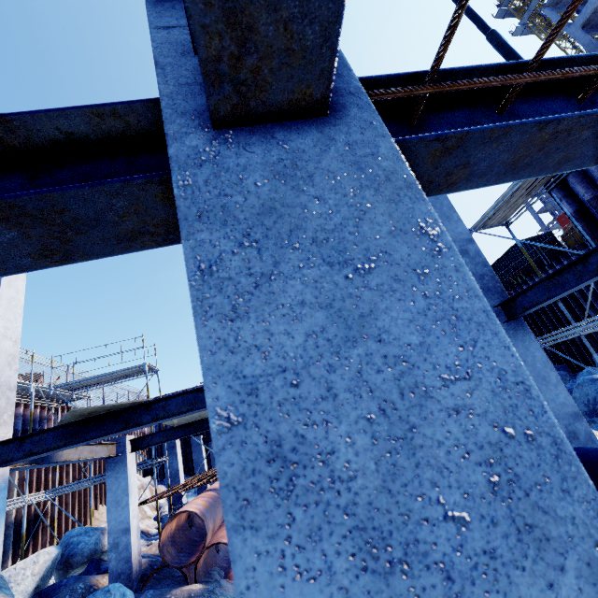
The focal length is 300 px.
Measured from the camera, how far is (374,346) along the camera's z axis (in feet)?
1.92

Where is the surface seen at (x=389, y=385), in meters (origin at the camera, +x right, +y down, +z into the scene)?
(0.17, 0.16, 0.56)

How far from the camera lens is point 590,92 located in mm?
1407

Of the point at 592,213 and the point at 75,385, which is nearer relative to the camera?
the point at 592,213

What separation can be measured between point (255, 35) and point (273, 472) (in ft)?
2.84

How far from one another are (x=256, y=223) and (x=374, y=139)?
1.43ft

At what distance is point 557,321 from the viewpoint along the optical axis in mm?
17625

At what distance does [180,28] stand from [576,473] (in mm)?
1565

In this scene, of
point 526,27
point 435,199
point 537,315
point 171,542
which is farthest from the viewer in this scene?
point 526,27

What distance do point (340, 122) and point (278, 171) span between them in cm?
26

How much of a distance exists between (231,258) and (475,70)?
1392 millimetres

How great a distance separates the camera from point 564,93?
148 cm

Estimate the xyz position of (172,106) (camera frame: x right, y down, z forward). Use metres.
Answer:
(-0.35, -0.54, 0.84)

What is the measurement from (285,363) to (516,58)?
1391 cm

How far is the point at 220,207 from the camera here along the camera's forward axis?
701 millimetres

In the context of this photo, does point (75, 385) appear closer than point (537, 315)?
Yes

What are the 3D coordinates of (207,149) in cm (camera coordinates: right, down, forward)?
(-24, -39, 78)

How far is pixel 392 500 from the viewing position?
481 millimetres

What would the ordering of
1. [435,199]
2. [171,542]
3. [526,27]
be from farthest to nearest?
[526,27] → [171,542] → [435,199]

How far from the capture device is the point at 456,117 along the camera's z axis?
1.35 m

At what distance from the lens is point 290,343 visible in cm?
58

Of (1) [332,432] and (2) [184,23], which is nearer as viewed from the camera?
(1) [332,432]

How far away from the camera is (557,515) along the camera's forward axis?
0.49 meters
